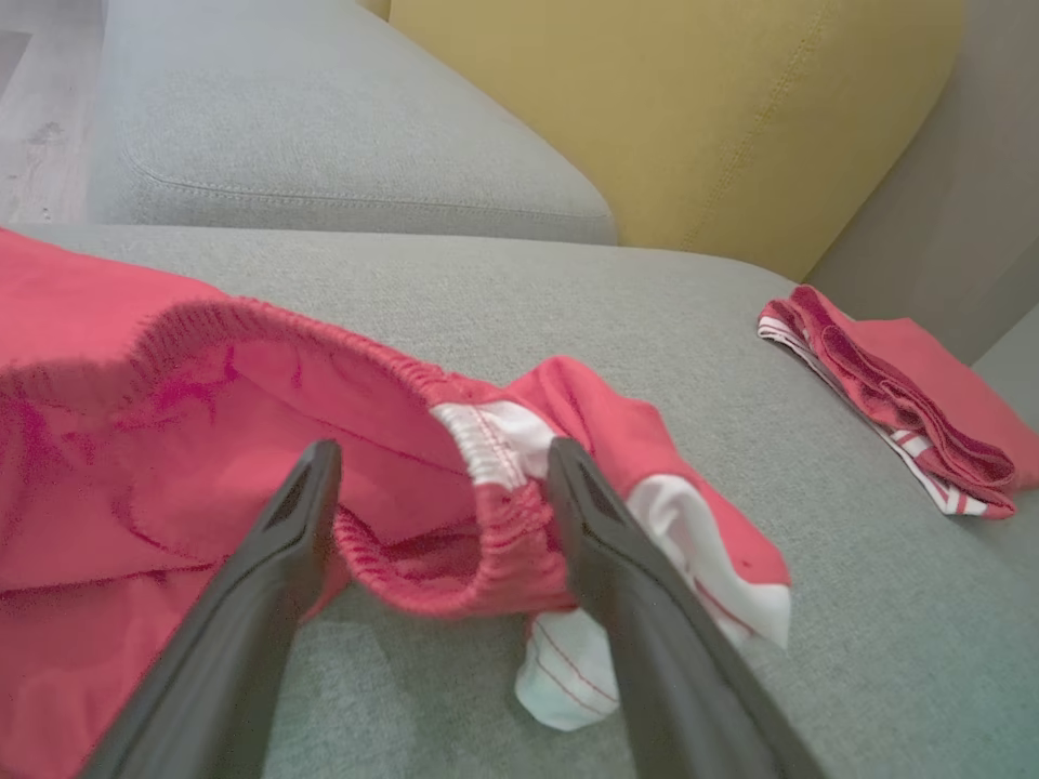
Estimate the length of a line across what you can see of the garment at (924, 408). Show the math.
True size ≈ 16.6 cm
Endpoints: (798, 287), (1013, 494)
Size in pixels = √((1013 - 798)² + (494 - 287)²) = 298 px
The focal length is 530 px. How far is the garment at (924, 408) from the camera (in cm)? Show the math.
Depth = focal length · true size / size in pixels = 530 · 16.6 / 298 = 29.5 cm
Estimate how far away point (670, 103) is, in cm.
61.3
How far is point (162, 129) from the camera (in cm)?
45.5
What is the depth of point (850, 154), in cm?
59.8
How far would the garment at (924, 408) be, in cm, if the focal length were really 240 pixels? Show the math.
Depth = focal length · true size / size in pixels = 240 · 16.6 / 298 = 13.4 cm
